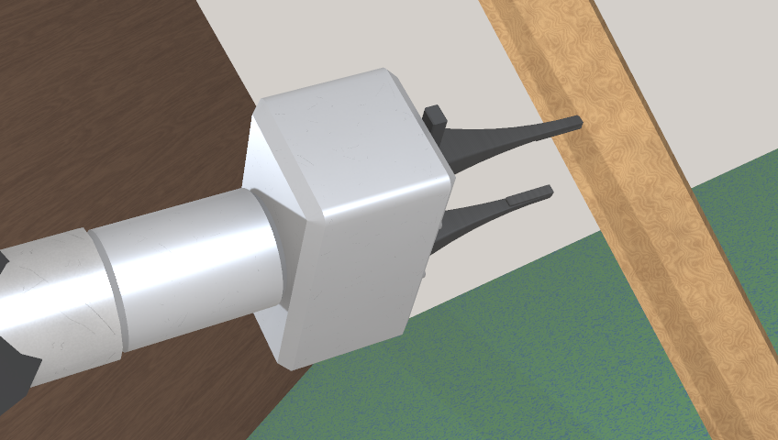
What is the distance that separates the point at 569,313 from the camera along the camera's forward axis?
4149 mm

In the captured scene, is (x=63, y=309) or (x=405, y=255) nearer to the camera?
(x=63, y=309)

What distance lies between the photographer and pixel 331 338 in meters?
0.585

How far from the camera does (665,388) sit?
10.764 ft

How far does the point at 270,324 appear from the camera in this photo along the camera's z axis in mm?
587

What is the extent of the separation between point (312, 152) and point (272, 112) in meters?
0.022

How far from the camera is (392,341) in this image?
486.7cm

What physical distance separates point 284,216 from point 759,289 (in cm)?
316.0

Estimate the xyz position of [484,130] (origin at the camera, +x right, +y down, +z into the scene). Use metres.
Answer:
(0.037, -0.035, 0.575)

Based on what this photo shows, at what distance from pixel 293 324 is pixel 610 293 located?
362.0cm

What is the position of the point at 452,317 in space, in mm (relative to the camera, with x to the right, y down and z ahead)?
(203, 312, 4752)

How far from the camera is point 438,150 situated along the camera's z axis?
0.538 metres

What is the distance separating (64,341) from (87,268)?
0.026 meters

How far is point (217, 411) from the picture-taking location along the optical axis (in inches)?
181.67

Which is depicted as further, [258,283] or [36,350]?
[258,283]

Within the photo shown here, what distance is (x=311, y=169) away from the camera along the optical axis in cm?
52.0

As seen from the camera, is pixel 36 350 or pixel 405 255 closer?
pixel 36 350

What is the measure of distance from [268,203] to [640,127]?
3.398 ft

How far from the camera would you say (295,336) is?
0.573m

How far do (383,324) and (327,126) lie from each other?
0.329 feet

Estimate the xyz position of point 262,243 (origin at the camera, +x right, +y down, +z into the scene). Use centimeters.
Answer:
(-4.6, 0.8, 54.0)
